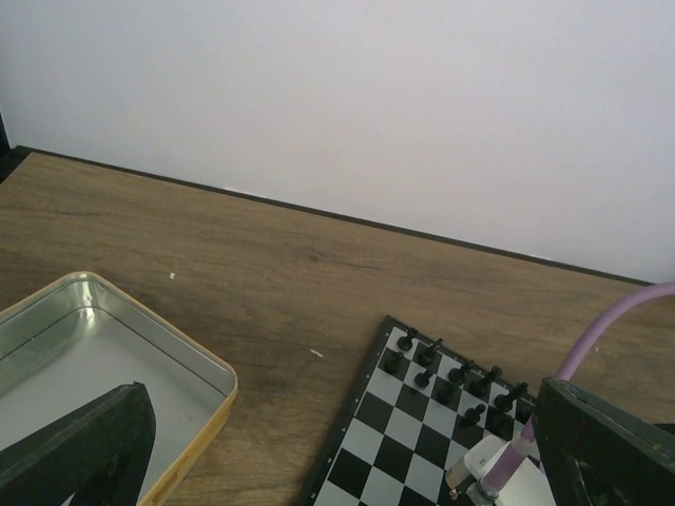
1. Q: lateral offset of the tray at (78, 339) from the end effector's fingertips. In mm, please. Just the number. Use signs: + is left.
+244
2. Where is the board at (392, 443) left-right relative to the gripper fingers, and how far? In mm, please. Just the number. Use signs: + is left.
-47
3. Teleop check: in the wrist view, should I jog up or down to line up with the board, and how far? In mm, please. Just the number. Use signs: + is up.
-247
4. Forward gap along the gripper's pointing direction between gripper tips and the board? In mm, please. Just the number.
203
